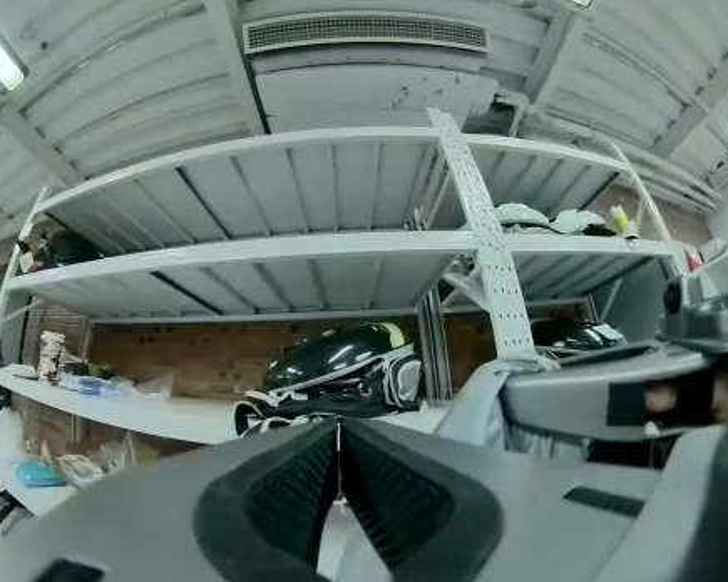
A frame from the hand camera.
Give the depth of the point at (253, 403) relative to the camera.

I'd say 470 mm.

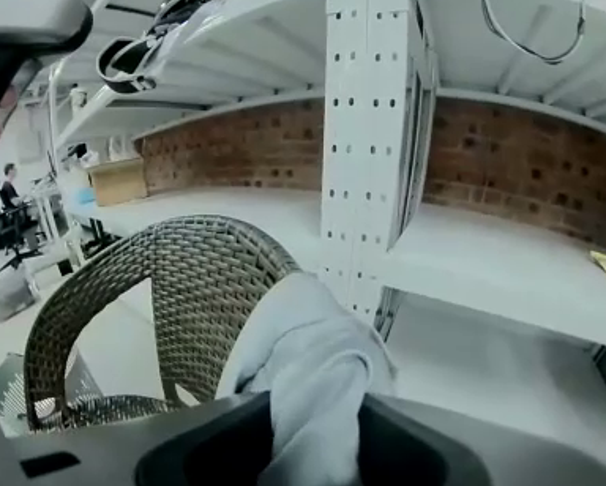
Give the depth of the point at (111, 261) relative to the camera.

I'd say 320 mm.

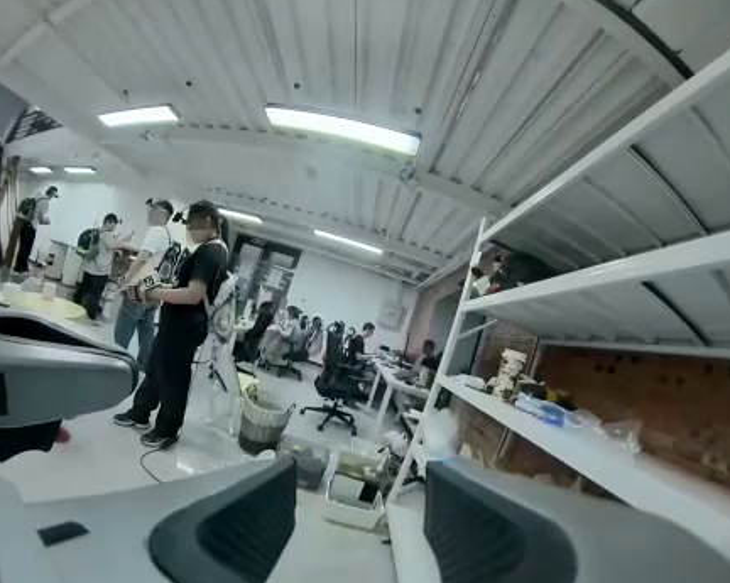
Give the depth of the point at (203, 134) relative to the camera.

I'd say 2609 mm.

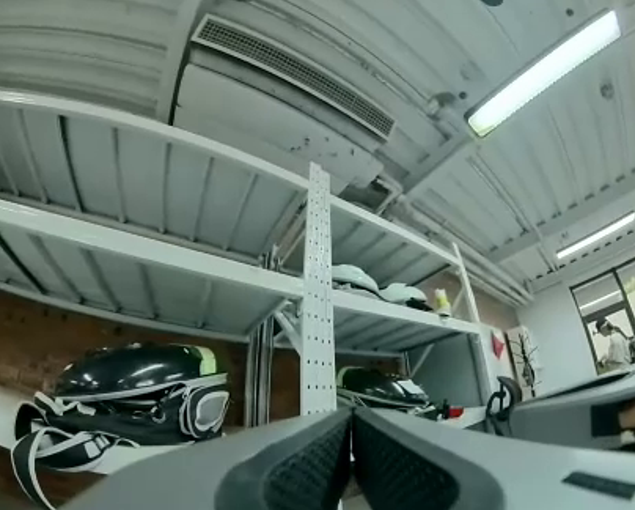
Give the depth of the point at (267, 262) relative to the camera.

I'd say 1313 mm.

